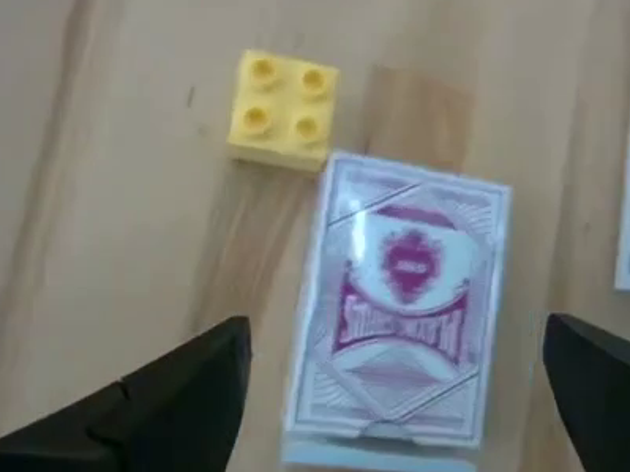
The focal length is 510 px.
To push the card pack near (400, 313) away from the small yellow block near (281, 108), should I put my hand on the left or right side of the card pack near (400, 313), as seen from the camera?
1) right
2) left
2

Scanning this photo from bottom to top, which do you reach first, the card pack near (400, 313) or the small yellow block near (281, 108)?
1) the small yellow block
2) the card pack
2

Would sliding the small yellow block near (281, 108) a little leftward in the image bring it nearer to the card pack near (400, 313)?
1) no
2) yes
1

